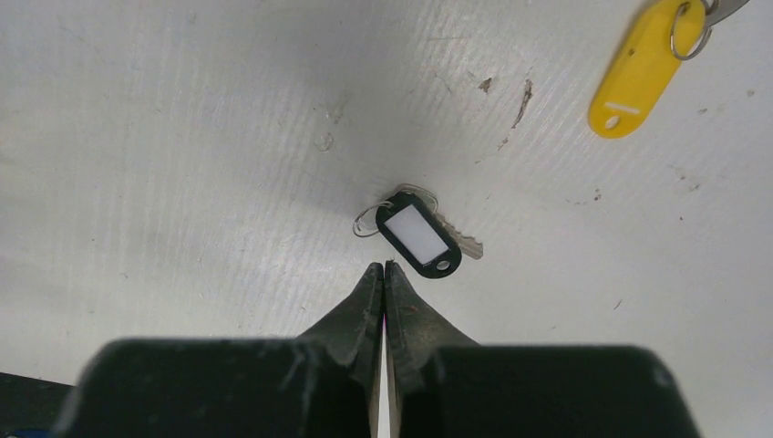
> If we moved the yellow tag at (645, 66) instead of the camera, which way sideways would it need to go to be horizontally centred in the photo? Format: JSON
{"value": "left"}
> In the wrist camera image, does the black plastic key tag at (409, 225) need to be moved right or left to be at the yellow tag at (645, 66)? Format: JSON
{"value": "right"}
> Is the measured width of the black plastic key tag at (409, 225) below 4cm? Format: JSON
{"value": true}
